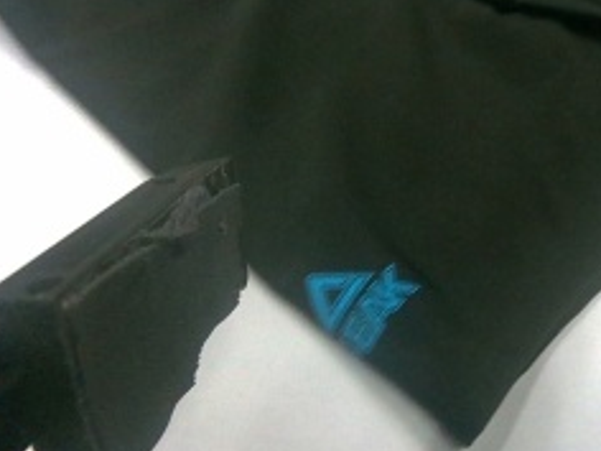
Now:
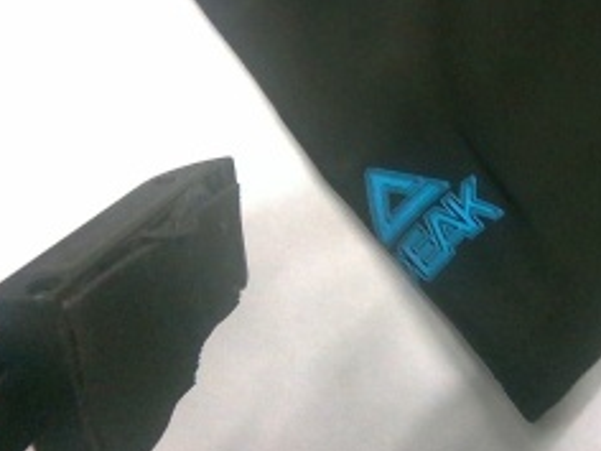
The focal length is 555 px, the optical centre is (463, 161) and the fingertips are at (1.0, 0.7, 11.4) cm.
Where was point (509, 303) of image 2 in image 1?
[434, 356]
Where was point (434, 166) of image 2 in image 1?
[359, 263]
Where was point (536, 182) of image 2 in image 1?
[442, 258]
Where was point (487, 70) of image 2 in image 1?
[391, 179]
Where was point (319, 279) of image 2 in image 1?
[276, 372]
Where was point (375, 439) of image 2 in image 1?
out of view
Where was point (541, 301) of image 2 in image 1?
[459, 349]
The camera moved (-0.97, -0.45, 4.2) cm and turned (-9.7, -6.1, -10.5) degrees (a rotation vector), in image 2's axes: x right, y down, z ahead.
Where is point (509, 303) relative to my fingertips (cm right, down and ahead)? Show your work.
Match in image 1: (434, 356)
Lens distortion: small
With the camera's turn undone = (434, 356) rotated by (9.7, 6.1, 10.5) degrees = (468, 253)
Shift in y = 253 - 303 = -50 px
Pixels from centre = 253 - 161 = 92 px
Depth = (focal length · move down - pixels from centre · move ahead) / shift = (555 · (-0.45) - 92 · 4.2) / (-50) = (-249.75 - 386.4) / (-50) = -636.15 / (-50) = 12.7 cm
Right of the camera = (x - centre x) · depth / focal length = (509 - 463) · 12.7 / 555 = 1.1 cm
Down from the camera = (y - centre y) · depth / focal length = (303 - 161) · 12.7 / 555 = 3.2 cm
From the fingertips = (right, down, depth) - fingertips = (1.1, 3.2, 12.7) - (1.0, 0.7, 11.4) = (0.1, 2.5, 1.3) cm
Is that point where the fingertips would close? no
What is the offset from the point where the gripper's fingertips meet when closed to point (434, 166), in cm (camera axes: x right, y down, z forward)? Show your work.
Match in image 1: (359, 263)
Lens distortion: small
With the camera's turn undone = (359, 263) rotated by (9.7, 6.1, 10.5) degrees = (412, 153)
Shift in x = 412 - 434 = -22 px
Pixels from centre = 412 - 463 = -51 px
Depth = (focal length · move right - pixels from centre · move ahead) / shift = (555 · (-0.97) - (-51) · 4.2) / (-22) = (-538.35 - (-214.2)) / (-22) = -324.15 / (-22) = 14.7 cm
Right of the camera = (x - centre x) · depth / focal length = (434 - 463) · 14.7 / 555 = -0.8 cm
Down from the camera = (y - centre y) · depth / focal length = (166 - 161) · 14.7 / 555 = 0.1 cm
From the fingertips = (right, down, depth) - fingertips = (-0.8, 0.1, 14.7) - (1.0, 0.7, 11.4) = (-1.8, -0.6, 3.3) cm
Is that point where the fingertips would close? no
